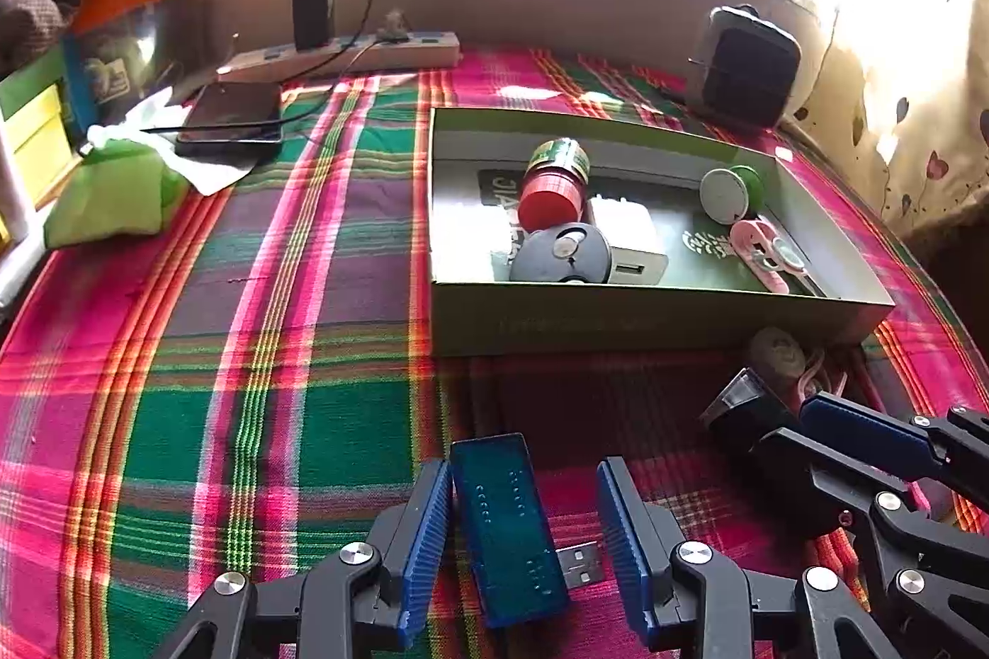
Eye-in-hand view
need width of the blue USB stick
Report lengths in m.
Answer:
Around 0.022 meters, I'd say.
